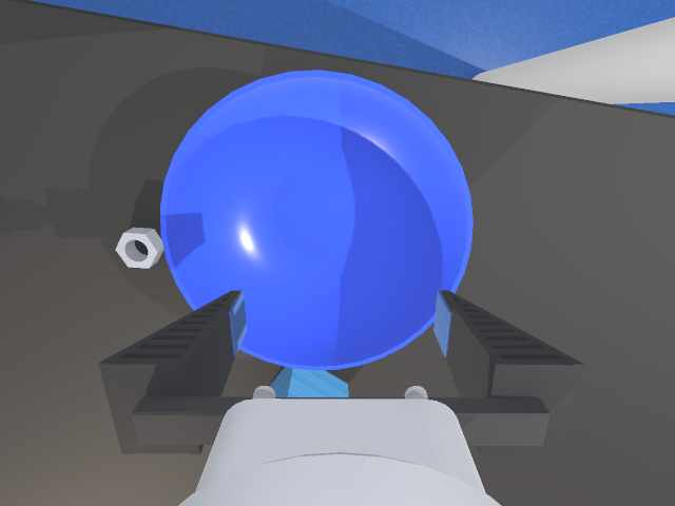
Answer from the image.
- the nut left/right of gripper: left
- the bowl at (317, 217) lateral side relative to the gripper: left
- claw tip to the point at (6, 150) distance: 27 cm
- the bowl along-axis offset from the gripper tips: 13 cm
- left-right and up-down from the gripper's centerline to the point at (285, 344): left: 4 cm; down: 8 cm
- axial distance tip to the nut: 13 cm
- gripper-frame up/down to the point at (90, 17): up: 12 cm
- the point at (285, 344) approach depth from the jaw tips: 9 cm
